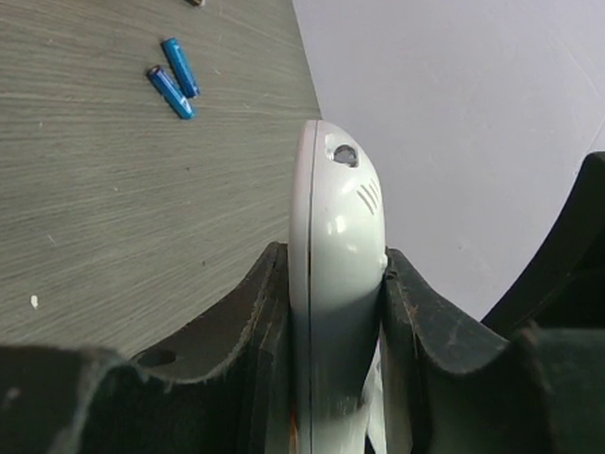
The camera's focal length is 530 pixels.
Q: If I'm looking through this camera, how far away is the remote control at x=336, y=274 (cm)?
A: 10.5 cm.
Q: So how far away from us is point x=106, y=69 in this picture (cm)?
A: 31.0 cm.
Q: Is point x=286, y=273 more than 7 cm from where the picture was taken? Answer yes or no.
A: Yes.
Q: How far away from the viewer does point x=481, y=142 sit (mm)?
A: 678 mm.
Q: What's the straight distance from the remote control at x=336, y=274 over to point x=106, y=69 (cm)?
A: 25.7 cm.
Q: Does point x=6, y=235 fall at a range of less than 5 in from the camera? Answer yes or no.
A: No.
